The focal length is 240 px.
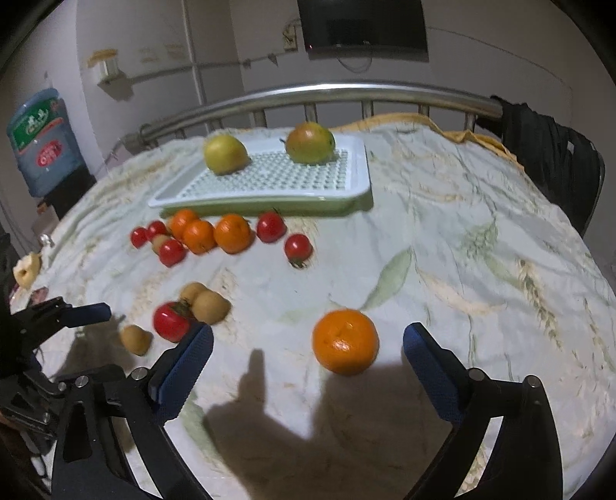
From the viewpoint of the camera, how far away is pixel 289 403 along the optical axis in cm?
12.5

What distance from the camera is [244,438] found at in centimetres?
10.8

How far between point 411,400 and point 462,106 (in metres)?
0.62

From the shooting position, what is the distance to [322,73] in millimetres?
1191

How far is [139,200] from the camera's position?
387 mm

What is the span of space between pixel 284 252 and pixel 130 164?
604mm

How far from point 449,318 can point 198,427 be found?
193 mm

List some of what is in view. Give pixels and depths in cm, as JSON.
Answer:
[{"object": "lone orange", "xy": [345, 341], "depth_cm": 12.4}]

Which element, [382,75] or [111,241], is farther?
[382,75]

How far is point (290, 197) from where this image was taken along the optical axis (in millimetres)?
244

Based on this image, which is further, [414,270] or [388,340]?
[414,270]

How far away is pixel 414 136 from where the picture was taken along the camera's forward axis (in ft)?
1.40

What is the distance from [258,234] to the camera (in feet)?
0.78

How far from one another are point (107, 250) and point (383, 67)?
1.63m

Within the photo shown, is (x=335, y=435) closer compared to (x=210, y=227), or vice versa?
(x=335, y=435)

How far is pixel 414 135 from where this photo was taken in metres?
0.43

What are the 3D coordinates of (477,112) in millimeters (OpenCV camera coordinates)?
(427, -363, 390)

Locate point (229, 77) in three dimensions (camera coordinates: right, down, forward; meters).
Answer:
(-0.495, -1.155, 1.143)
